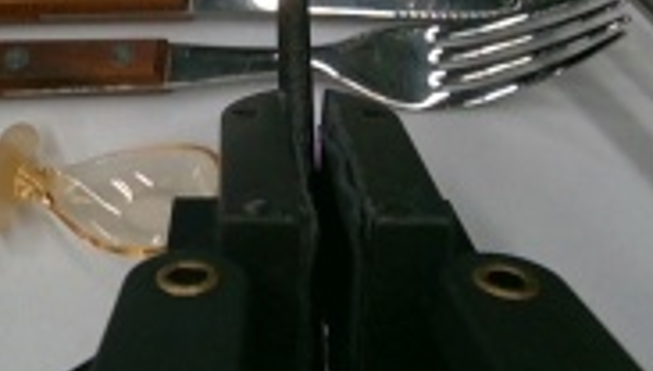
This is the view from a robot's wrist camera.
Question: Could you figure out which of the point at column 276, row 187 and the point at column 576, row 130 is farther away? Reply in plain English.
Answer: The point at column 576, row 130 sits farther back.

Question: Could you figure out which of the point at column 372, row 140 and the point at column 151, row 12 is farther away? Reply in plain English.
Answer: The point at column 151, row 12 sits farther back.

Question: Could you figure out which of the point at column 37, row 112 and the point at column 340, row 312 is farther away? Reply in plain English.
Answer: The point at column 37, row 112 sits farther back.

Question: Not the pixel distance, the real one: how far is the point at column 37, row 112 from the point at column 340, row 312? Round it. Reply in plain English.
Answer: Somewhere around 5 inches.

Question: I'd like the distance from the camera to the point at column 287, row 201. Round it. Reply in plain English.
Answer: Estimated at 3 inches.

